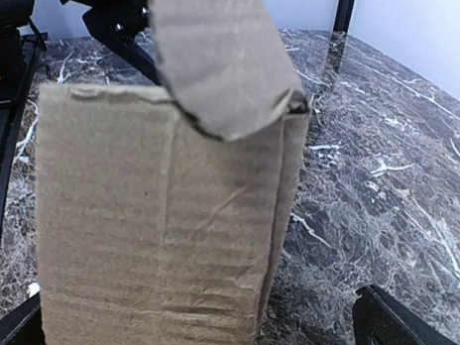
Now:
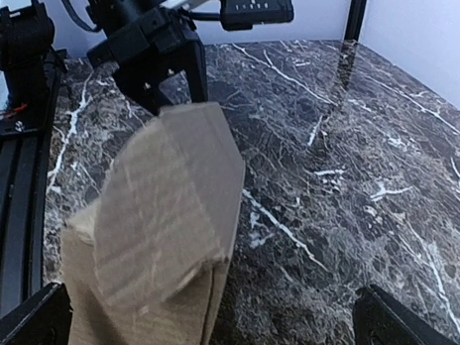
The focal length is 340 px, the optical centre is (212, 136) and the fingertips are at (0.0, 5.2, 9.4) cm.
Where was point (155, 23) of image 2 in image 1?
out of view
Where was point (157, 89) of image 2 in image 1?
[132, 40]
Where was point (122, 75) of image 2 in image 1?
[92, 15]
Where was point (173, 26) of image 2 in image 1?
out of view
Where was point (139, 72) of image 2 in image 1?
[110, 11]
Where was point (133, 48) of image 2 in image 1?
out of view
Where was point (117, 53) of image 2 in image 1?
out of view
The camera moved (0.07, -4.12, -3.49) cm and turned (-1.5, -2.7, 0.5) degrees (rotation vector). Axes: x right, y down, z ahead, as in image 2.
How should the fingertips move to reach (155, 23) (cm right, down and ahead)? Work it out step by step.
Same point in image 1: out of view, so can't triangulate
Depth by eye ≈ 20.8 cm
Right of the camera ≈ -3.7 cm
Down from the camera ≈ -7.3 cm
From the fingertips = (right, down, depth) − fingertips = (-3.7, -7.3, 20.8) − (0.0, 5.2, 9.4) = (-3.7, -12.5, 11.4) cm
Between the fingers? no
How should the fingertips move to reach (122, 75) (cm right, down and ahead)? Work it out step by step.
Same point in image 1: (92, 15)
Lens distortion: too large to triangulate
Depth by eye ≈ 24.0 cm
Right of the camera ≈ -6.6 cm
Down from the camera ≈ -4.5 cm
From the fingertips = (right, down, depth) − fingertips = (-6.6, -4.5, 24.0) − (0.0, 5.2, 9.4) = (-6.6, -9.7, 14.6) cm
Between the fingers? no
